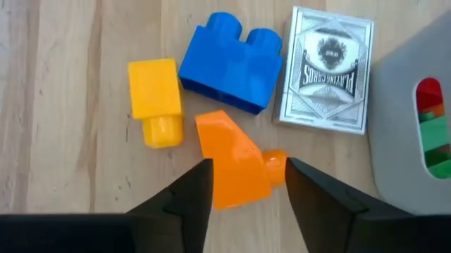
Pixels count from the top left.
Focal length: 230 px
Dragging the orange plastic brick at x=152, y=74 to the left in the image: toward the centre or away from the centre?
Away from the centre
In standard image coordinates, is the x value of the orange plastic brick at x=152, y=74 less than half the image width?
Yes
